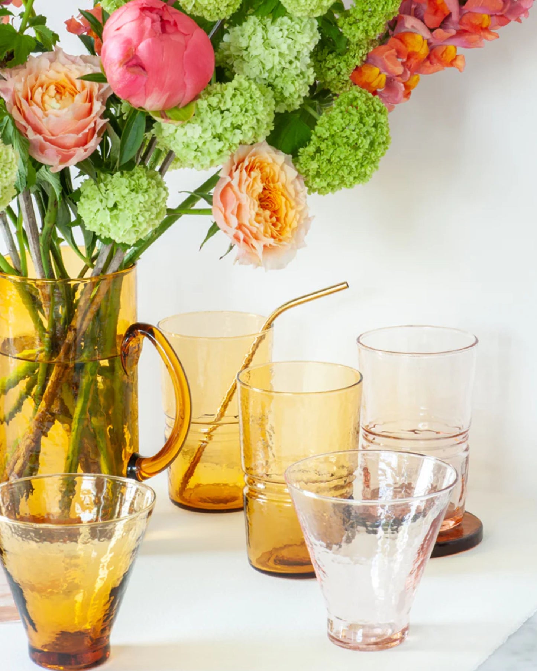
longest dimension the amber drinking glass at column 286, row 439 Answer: 13.8 cm.
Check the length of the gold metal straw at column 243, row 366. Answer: 19.3 cm.
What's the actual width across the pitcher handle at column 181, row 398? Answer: 4.3 cm.
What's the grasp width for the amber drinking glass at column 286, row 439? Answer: 7.4 cm.
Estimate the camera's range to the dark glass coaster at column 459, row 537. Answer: 99.5 cm.
